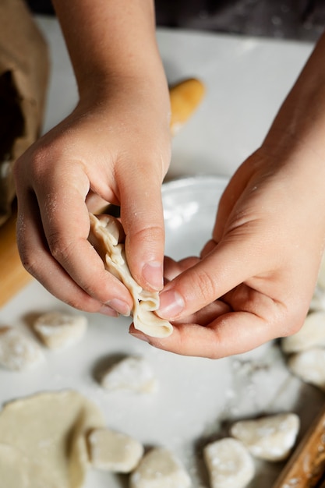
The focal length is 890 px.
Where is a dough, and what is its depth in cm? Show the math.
Position in the image: (121, 271)
Edges: (90, 213), (160, 337)
Size in pixels = √((160 − 90)² + (337 − 213)²) = 142 px
True size ≈ 7.3 cm
Depth = focal length × true size / size in pixels = 890 × 7.3 / 142 = 45.8 cm
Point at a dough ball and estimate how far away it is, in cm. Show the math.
Position in the image: (268, 435)
Edges: (234, 436), (297, 433)
Size in pixels = √((297 − 234)² + (436 − 433)²) = 63 px
True size ≈ 4.2 cm
Depth = focal length × true size / size in pixels = 890 × 4.2 / 63 = 59.3 cm
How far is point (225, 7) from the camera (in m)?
0.767
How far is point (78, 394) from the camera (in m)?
0.606
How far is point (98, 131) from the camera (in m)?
0.466
